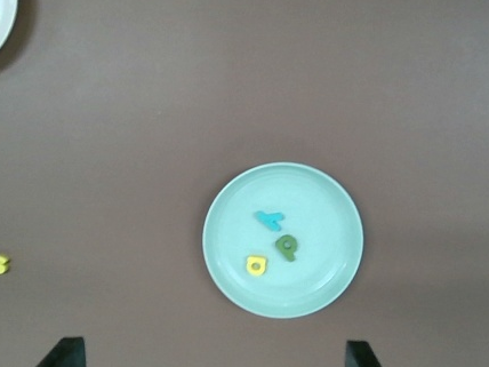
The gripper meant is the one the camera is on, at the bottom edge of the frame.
how far r the fingers from the blue plate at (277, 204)
[A] 14.1 centimeters
[B] 23.9 centimeters
[C] 8.3 centimeters
[D] 40.5 centimeters
=> D
